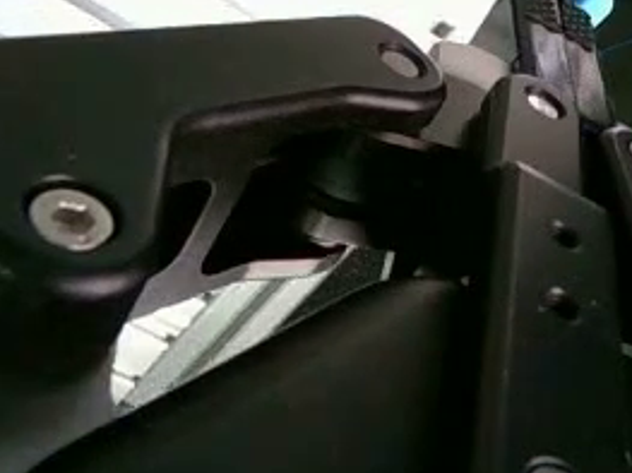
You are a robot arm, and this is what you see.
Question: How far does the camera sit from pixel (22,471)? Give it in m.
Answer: About 0.072 metres.

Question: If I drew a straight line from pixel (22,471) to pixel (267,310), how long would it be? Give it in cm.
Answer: Somewhere around 43.7 centimetres.

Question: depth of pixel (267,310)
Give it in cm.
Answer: 50.9 centimetres.

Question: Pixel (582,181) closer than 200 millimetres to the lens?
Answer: yes

